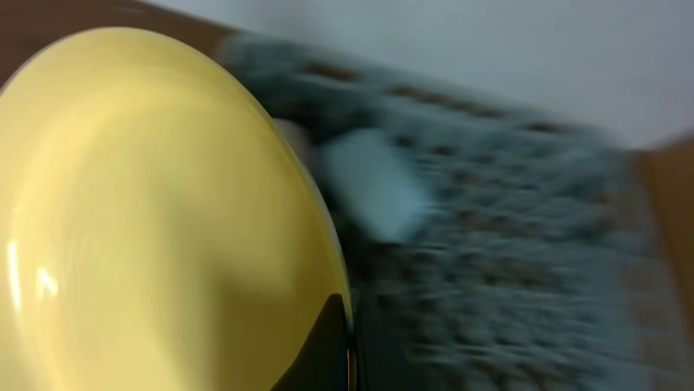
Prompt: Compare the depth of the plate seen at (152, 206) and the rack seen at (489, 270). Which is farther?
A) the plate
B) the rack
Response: B

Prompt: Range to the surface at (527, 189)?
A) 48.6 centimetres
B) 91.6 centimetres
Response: A

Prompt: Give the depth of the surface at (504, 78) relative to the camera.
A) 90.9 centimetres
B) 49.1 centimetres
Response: B

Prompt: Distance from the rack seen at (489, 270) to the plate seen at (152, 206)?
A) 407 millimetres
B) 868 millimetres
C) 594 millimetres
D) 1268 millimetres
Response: A

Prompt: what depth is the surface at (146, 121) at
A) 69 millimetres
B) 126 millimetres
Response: B

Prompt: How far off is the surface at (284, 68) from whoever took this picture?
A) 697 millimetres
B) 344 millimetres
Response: B

